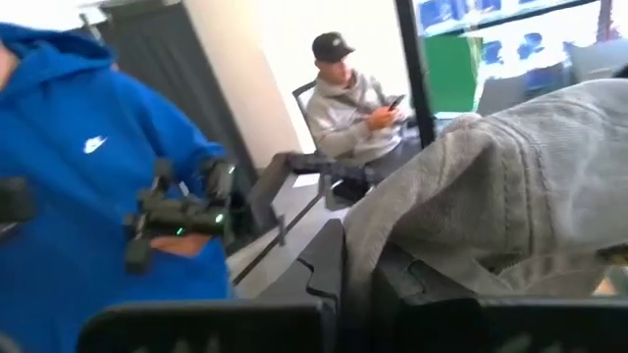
[request] For a two-finger grasp, how wide is the hat at pixel (330, 48)? Roughly is fine.
[reply] 162 mm
[request] What's the spatial distance between the blue sleeve at pixel (180, 142) and the hat at pixel (330, 48)? Roughly is fine.
[reply] 1132 mm
